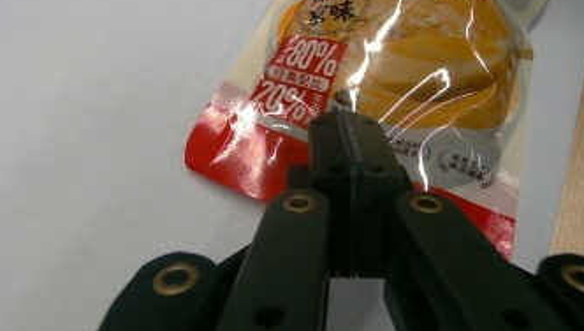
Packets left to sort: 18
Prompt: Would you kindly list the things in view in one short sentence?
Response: There is a shiny red, white and yellow packet and a black two-fingered gripper on or above a pale surface.

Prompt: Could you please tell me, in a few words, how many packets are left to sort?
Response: 18 packets.

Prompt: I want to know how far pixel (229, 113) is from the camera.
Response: 12 centimetres

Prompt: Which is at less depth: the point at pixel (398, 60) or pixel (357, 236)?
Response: pixel (357, 236)

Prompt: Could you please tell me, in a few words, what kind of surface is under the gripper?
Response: A plain, whitish surface.

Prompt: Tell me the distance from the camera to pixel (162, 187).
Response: 12 centimetres

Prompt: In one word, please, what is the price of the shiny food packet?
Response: Unknown.

